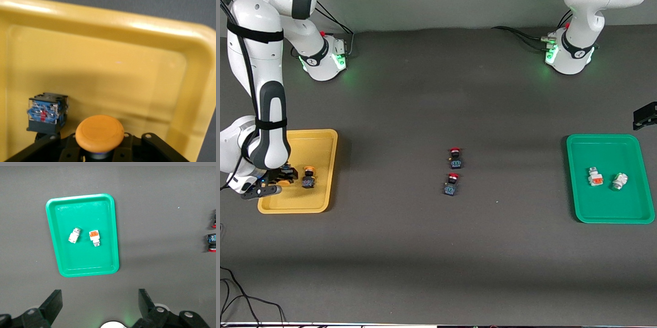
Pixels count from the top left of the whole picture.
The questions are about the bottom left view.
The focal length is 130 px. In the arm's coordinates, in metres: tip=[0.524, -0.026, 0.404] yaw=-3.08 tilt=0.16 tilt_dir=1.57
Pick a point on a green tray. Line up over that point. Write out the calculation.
Green tray: pixel (84, 258)
Where the gripper would land: (107, 239)
Error right in the image ≈ -0.103 m
Error up in the image ≈ -0.087 m
Image right, in the arm's axes = (cos(yaw), sin(yaw)) = (cos(-3.08), sin(-3.08)) = (-0.998, -0.062)
Image up, in the arm's axes = (-sin(yaw), cos(yaw)) = (0.062, -0.998)
Move = error right * image right + error up * image up = -0.103 * (-0.998, -0.062) + (-0.087) * (0.062, -0.998) = (0.097, 0.093) m
New position = tip + move = (0.524, -0.026) + (0.097, 0.093) = (0.621, 0.067) m
Length of the move = sqrt(0.097^2 + 0.093^2) = 0.134 m
Lined up before the move (within 0.02 m)? 0.134 >= 0.02, so no
